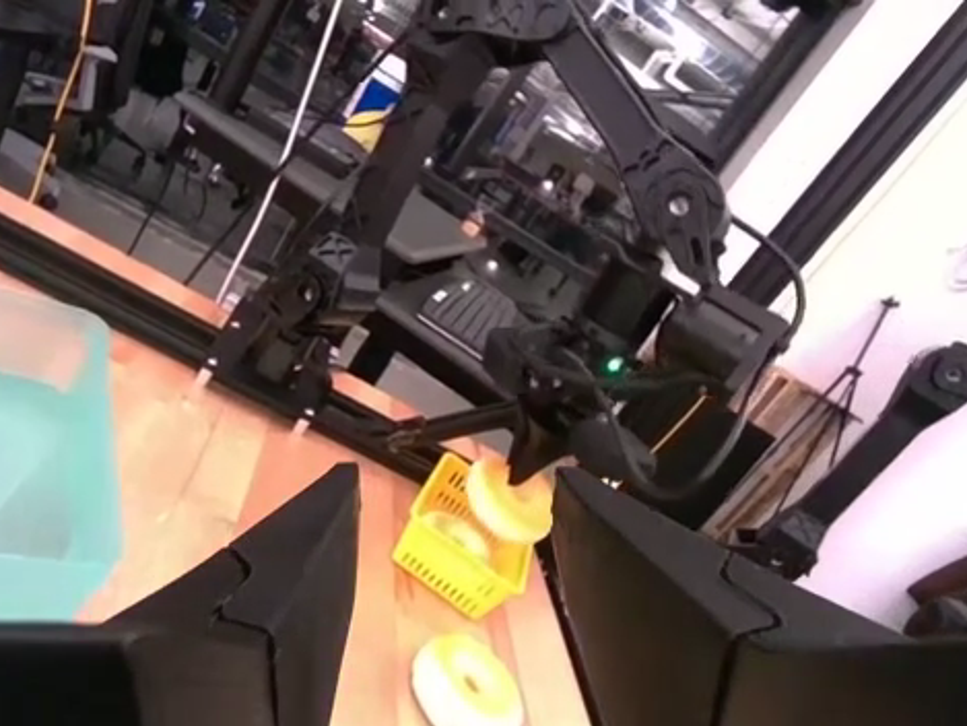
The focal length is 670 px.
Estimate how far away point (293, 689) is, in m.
0.066
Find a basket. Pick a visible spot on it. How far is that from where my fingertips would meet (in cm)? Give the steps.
Where the fingertips would meet: pixel (453, 495), depth ≈ 11.0 cm
Basket: pixel (475, 584), depth ≈ 55.9 cm
Forward = object depth - fingertip depth = 55.9 - 11.0 = 44.9 cm
Right of the fingertips ≈ 6.0 cm
Down from the fingertips ≈ 15.4 cm
Straight-line distance = √(forward² + right² + down²) = √(44.9² + 6.0² + 15.4²) = 47.8 cm
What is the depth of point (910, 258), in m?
3.003
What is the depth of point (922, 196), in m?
2.893
